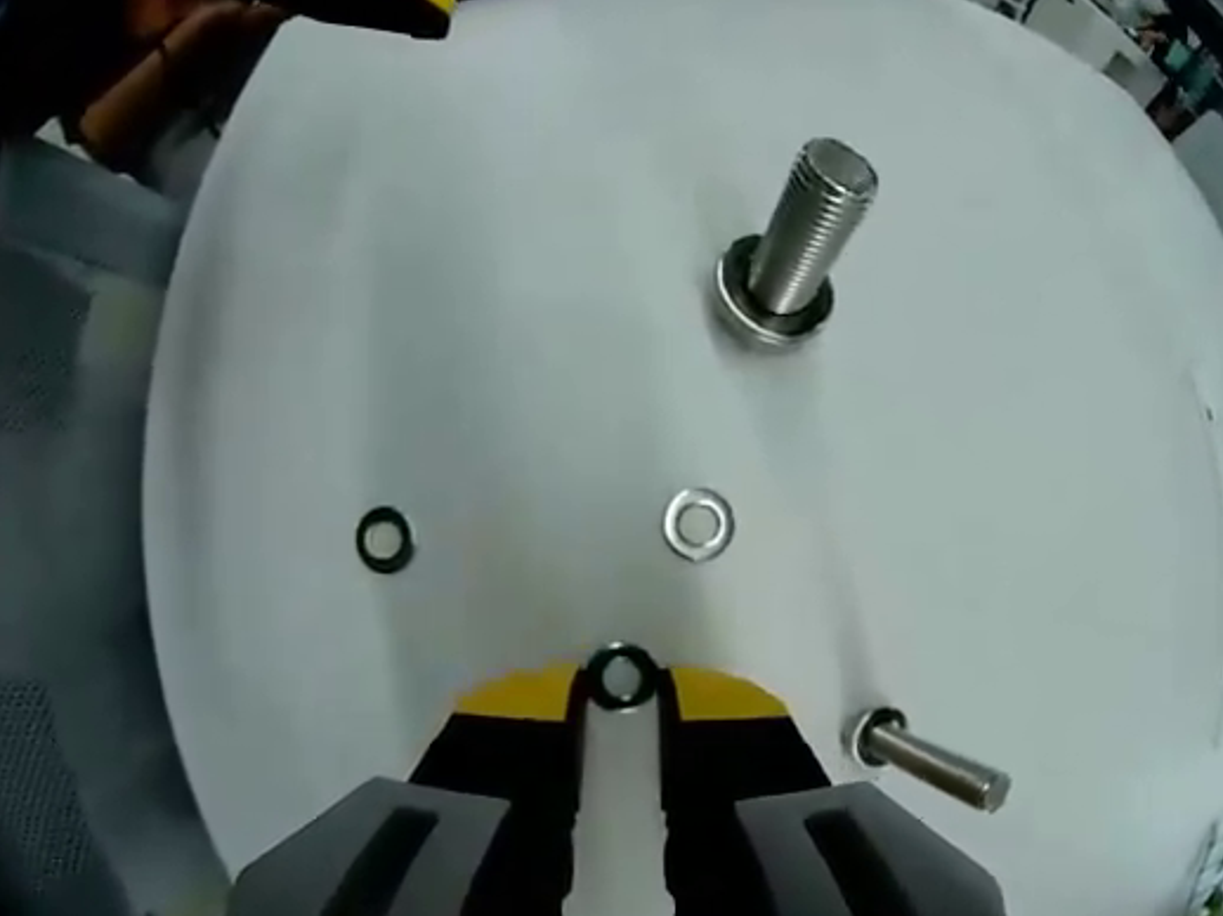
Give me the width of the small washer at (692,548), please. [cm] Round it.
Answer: 2 centimeters.
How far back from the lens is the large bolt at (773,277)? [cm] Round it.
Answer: 12 centimeters.
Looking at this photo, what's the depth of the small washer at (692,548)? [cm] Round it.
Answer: 13 centimeters.
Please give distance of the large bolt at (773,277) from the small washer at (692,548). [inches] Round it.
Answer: 3 inches.
